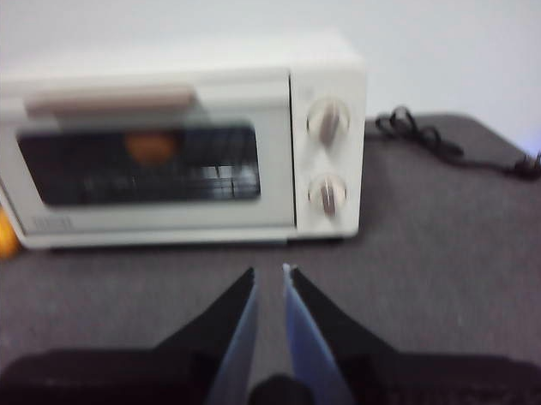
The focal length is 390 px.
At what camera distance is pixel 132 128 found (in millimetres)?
352

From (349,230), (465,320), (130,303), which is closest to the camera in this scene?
(465,320)

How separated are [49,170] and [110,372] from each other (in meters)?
0.380

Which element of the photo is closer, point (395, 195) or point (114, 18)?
point (395, 195)

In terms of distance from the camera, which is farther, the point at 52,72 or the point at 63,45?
the point at 63,45

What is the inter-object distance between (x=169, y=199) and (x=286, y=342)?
18.1 centimetres

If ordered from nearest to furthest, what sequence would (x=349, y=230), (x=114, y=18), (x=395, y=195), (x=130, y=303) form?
(x=130, y=303) → (x=349, y=230) → (x=395, y=195) → (x=114, y=18)

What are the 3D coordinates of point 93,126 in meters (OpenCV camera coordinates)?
(-0.159, -0.068, 0.350)

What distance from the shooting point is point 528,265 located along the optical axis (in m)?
0.391

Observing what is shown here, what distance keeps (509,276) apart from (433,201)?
0.485ft

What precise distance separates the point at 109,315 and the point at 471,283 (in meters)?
0.345

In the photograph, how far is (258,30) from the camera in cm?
70.8

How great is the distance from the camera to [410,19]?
2.328 ft

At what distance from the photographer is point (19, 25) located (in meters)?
0.688

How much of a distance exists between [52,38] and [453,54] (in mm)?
746

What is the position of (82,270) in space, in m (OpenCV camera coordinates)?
(-0.201, 0.073, 0.418)

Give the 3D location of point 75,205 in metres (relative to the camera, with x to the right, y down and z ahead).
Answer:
(-0.199, 0.003, 0.400)

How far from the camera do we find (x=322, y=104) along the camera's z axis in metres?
0.331

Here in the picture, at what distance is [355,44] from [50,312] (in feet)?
2.148

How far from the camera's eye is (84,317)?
0.361 m

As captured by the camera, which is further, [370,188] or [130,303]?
[370,188]

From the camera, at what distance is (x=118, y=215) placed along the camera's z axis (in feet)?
1.325

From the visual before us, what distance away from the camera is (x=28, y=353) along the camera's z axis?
0.329 metres
